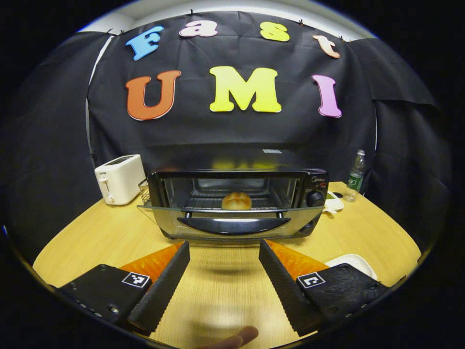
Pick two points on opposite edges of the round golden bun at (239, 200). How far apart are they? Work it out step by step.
Real size ~ 6.2 cm
Endpoints: (222, 200), (251, 200)
Size in pixels = 251 - 222 = 29 px
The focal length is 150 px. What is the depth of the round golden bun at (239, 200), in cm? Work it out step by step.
Depth = focal length * real size / size in pixels = 150 * 6.2 / 29 = 32.1 cm
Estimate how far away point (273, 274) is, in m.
0.095
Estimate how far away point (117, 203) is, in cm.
41.5
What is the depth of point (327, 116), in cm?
58.7
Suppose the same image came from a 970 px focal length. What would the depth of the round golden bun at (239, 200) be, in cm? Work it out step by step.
Depth = focal length * real size / size in pixels = 970 * 6.2 / 29 = 207.4 cm
